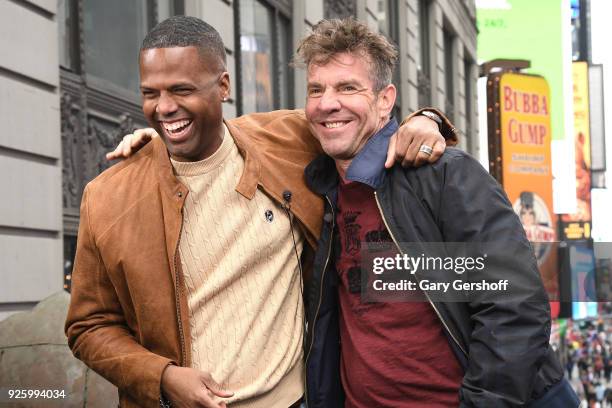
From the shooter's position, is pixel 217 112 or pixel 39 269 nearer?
pixel 217 112

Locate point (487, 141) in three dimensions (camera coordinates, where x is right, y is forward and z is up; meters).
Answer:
(4.58, 23.14, 1.58)

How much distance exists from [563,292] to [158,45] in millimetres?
3088

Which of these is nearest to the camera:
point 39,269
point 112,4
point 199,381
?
point 199,381

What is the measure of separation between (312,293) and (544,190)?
21.4 m

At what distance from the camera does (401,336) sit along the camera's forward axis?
3.14m

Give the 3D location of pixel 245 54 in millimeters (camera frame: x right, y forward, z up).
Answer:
(-853, 12938, 2108)

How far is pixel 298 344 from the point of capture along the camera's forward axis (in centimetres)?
346

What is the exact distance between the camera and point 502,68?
2448cm

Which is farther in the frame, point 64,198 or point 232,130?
point 64,198

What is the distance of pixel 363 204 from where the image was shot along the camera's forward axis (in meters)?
3.37

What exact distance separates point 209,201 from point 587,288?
2341 mm

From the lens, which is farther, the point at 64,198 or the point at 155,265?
the point at 64,198

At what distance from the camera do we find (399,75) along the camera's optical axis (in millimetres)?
21859

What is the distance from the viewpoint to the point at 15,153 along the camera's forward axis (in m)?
7.58

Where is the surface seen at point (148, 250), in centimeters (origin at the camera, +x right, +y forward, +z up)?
(-56, 323, -16)

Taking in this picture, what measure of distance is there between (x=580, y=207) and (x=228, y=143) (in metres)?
33.3

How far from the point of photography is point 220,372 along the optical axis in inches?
128

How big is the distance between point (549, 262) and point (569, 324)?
17262mm

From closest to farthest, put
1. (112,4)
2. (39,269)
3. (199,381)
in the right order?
(199,381), (39,269), (112,4)

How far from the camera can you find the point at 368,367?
10.4 ft

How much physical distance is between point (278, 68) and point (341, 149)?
11.2 m

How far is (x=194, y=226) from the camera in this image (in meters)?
3.34
